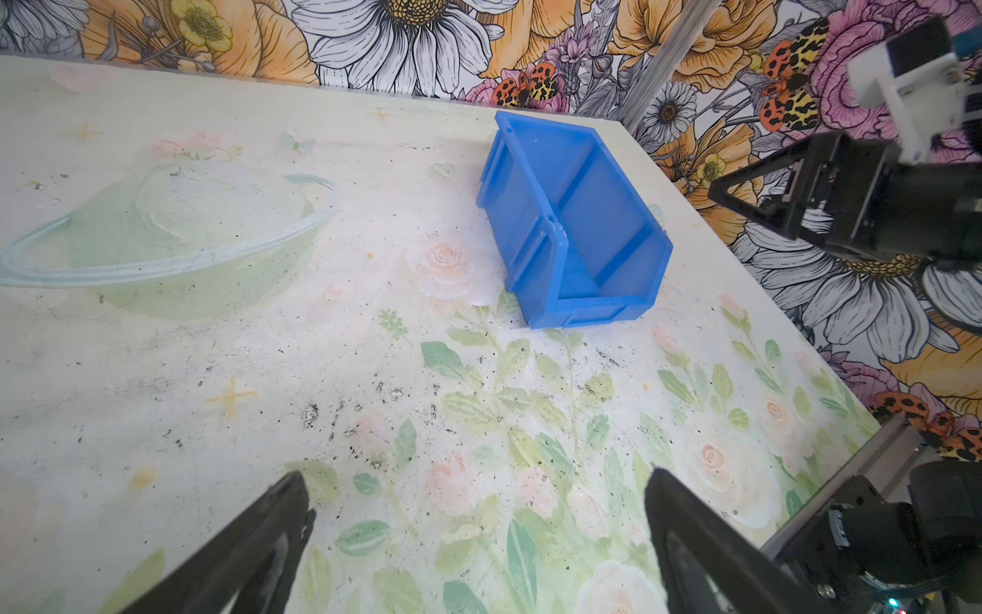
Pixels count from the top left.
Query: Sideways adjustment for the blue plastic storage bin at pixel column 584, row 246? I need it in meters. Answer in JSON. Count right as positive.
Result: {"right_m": 0.154}
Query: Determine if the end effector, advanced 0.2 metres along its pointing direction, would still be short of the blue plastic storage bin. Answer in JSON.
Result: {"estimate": true}
